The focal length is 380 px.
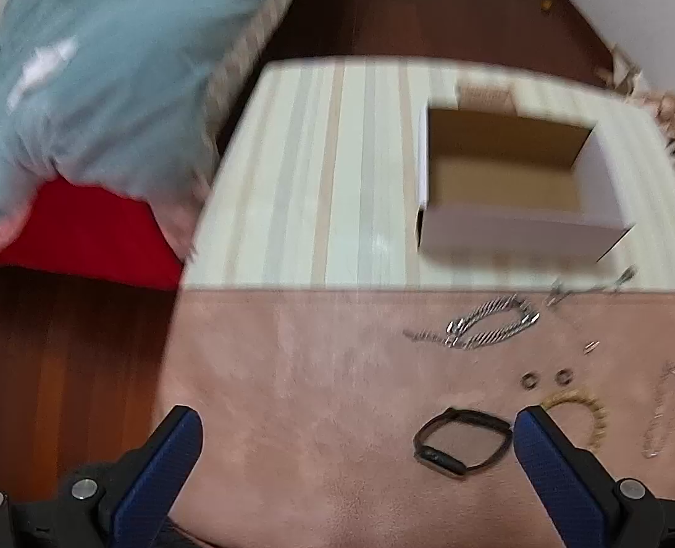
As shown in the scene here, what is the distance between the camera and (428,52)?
3.699 ft

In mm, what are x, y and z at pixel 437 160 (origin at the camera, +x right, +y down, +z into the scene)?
(102, -119, 370)

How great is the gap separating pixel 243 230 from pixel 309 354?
144 mm

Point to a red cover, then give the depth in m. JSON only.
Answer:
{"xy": [88, 237], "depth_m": 0.539}

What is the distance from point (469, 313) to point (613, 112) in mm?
378

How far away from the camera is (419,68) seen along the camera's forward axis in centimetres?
44.1

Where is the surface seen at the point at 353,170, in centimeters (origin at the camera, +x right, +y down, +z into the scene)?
(1.6, -10.7, 38.1)

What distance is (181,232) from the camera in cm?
50.3

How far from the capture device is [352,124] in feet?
1.34

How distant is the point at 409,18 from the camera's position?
1244 mm

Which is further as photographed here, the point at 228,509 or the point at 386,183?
the point at 386,183

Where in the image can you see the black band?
[462, 447]

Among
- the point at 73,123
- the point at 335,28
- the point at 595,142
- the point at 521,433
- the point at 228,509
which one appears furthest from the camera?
the point at 335,28

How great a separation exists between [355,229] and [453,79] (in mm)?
258

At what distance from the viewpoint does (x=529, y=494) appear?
9.23 inches

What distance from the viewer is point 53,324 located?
890 mm

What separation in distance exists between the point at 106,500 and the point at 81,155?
16.17 inches

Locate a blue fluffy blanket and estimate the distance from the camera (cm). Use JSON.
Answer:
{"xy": [76, 95], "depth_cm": 31.6}

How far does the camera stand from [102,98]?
0.33 metres

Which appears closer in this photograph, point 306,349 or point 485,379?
point 485,379
